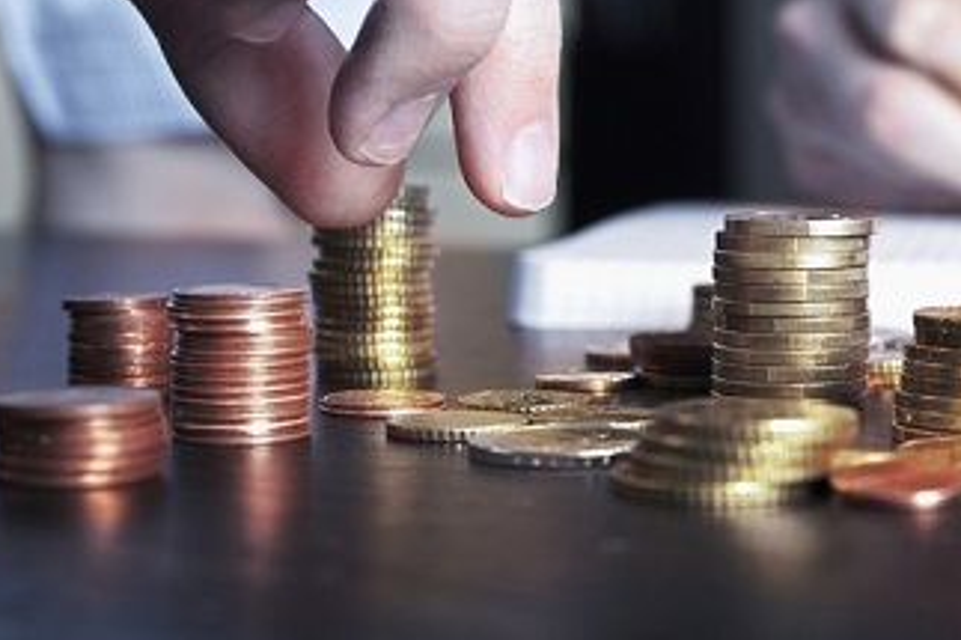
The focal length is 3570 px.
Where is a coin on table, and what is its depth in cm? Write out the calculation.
Position in the image: (551, 448)
Opposite edges: (468, 450), (635, 442)
Size in pixels = √((635 - 468)² + (450 - 442)²) = 167 px
Actual size ≈ 2.4 cm
Depth = focal length · actual size / size in pixels = 3570 · 2.4 / 167 = 51.3 cm
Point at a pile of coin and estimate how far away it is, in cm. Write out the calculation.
Position in the image: (733, 453)
Opposite edges: (611, 471), (855, 433)
Size in pixels = √((855 - 611)² + (471 - 433)²) = 247 px
Actual size ≈ 3.3 cm
Depth = focal length · actual size / size in pixels = 3570 · 3.3 / 247 = 47.7 cm
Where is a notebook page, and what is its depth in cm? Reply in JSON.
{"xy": [923, 269], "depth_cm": 68.8}
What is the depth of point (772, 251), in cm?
55.1
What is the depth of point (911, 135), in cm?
97.7
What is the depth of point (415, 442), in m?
0.521
